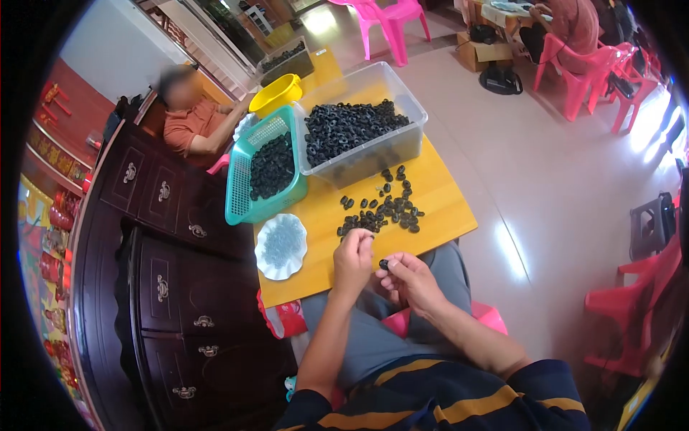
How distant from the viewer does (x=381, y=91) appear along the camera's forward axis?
2.173ft

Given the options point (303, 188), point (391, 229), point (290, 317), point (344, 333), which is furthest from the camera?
point (290, 317)

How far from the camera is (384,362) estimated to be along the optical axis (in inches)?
17.46

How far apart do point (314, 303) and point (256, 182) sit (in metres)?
0.447

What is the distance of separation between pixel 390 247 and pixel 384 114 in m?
0.396

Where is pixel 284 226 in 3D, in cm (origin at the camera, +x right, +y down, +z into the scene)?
(-20.9, 2.8, 59.3)

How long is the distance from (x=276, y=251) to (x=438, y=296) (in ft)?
1.442

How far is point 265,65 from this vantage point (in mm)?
929

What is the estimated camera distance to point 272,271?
0.562 m

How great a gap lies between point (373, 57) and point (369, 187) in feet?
5.220

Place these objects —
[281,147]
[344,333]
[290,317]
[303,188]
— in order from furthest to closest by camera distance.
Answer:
[290,317] → [281,147] → [303,188] → [344,333]

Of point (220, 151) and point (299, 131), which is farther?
point (220, 151)

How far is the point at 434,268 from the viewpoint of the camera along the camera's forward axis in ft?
1.569

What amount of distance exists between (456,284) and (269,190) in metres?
0.604

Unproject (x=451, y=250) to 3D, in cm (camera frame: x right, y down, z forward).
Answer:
(21.9, 8.2, 49.6)

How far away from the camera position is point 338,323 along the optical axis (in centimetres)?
38.5

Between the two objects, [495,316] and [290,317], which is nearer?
[495,316]

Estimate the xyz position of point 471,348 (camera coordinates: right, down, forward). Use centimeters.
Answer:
(19.1, 22.5, 29.6)

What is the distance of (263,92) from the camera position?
763mm

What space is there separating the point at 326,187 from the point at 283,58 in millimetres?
848

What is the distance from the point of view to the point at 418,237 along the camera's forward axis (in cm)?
47.3

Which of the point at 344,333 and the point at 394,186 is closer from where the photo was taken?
the point at 344,333

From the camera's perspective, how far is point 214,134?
0.819m
